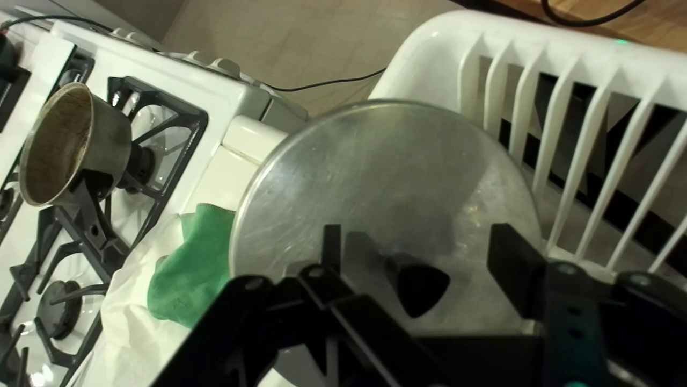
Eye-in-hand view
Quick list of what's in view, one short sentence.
There's a white gas stove with a pot on it, a large round metal lid with a black knob, a green cloth, a white slatted plastic basket or rack, a black cable and the black gripper.
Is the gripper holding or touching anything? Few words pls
Nothing clearly held; jaws are open around a black knob
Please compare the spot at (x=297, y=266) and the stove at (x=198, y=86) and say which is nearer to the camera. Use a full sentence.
Measured from the camera, the closer of the spot at (x=297, y=266) and the stove at (x=198, y=86) is the spot at (x=297, y=266).
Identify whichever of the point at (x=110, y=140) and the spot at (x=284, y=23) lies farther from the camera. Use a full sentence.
Between the spot at (x=284, y=23) and the point at (x=110, y=140), the one that lies farther from the camera is the spot at (x=284, y=23).
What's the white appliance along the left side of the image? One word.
Stove
